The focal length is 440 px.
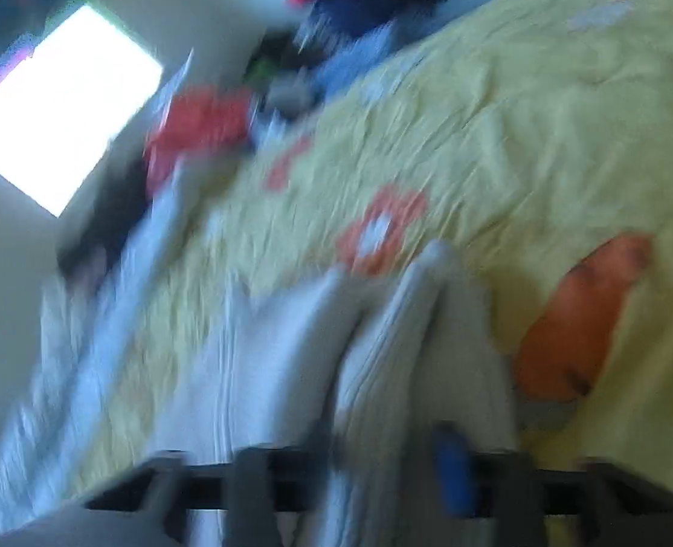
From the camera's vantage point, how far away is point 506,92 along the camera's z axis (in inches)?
12.51

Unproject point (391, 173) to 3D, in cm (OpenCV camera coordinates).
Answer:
(4.5, -8.6, 37.9)

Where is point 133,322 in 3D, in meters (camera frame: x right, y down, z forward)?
(-0.341, 0.074, 0.699)

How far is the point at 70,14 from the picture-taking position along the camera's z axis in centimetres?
204.2

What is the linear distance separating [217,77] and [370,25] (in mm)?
1537

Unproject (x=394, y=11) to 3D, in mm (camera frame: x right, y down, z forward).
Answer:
(170, -886, 1328)

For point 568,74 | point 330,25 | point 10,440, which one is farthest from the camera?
point 330,25

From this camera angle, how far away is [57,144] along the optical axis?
6.664 feet

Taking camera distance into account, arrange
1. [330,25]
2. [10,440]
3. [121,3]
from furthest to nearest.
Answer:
[121,3] → [330,25] → [10,440]

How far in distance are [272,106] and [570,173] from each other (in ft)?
2.450

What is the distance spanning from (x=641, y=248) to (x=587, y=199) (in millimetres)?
47

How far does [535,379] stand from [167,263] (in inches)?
27.30

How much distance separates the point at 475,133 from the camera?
1.038 feet

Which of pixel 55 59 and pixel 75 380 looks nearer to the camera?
pixel 75 380

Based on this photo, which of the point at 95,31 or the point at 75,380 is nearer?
the point at 75,380

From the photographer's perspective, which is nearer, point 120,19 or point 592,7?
point 592,7

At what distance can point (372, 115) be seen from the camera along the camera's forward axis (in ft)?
1.584

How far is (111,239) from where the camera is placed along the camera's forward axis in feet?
3.730

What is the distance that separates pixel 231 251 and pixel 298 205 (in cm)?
13.3

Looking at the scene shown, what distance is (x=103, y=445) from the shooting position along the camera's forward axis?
57.2cm

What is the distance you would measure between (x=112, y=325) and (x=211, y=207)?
0.271m

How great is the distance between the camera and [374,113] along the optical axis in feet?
1.587

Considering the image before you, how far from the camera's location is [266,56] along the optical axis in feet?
8.199
